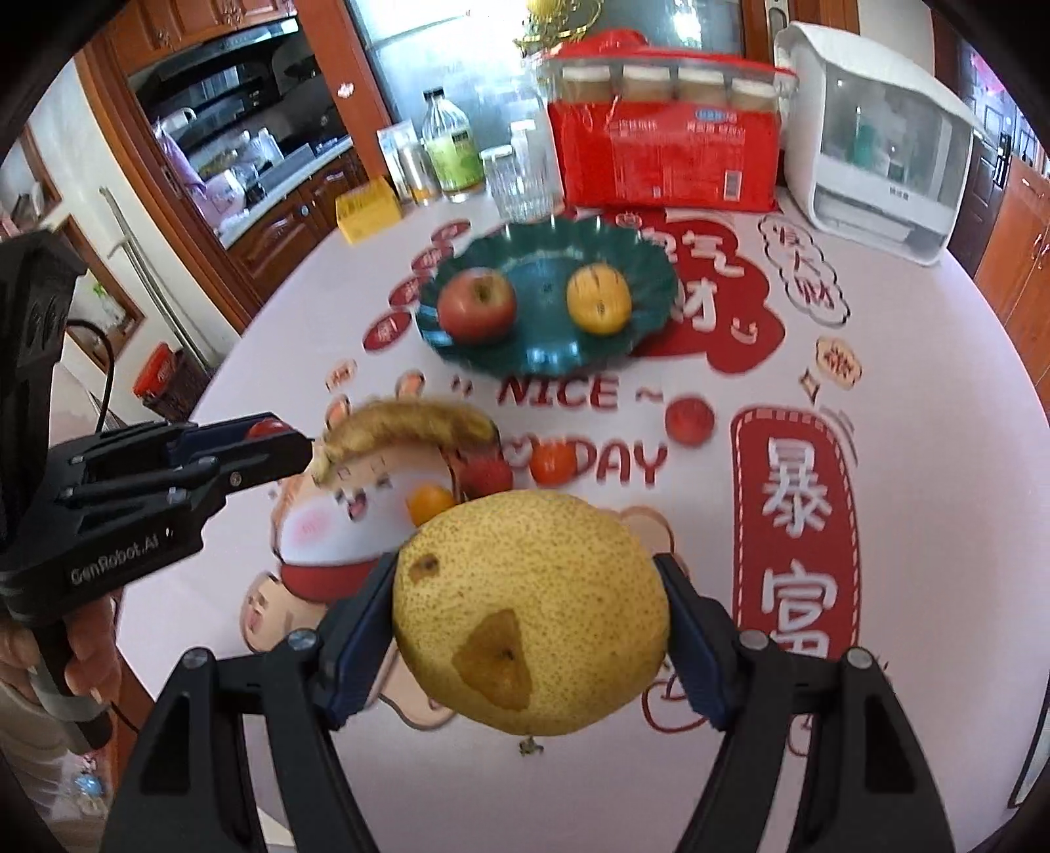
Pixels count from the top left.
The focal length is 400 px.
The estimated distance from the yellow orange at (599, 299) to the bottle at (450, 151) is 41.2cm.
The breadth of the red apple at (478, 307) is about 6.3cm.
Looking through the camera, the dark green plate at (552, 348) is about 31.6cm away.
The yellow box at (368, 210) is at a depth of 51.4cm.
Measured from the camera, the farther of the big yellow pear at (530, 611) and the red box at (663, 158) is the red box.
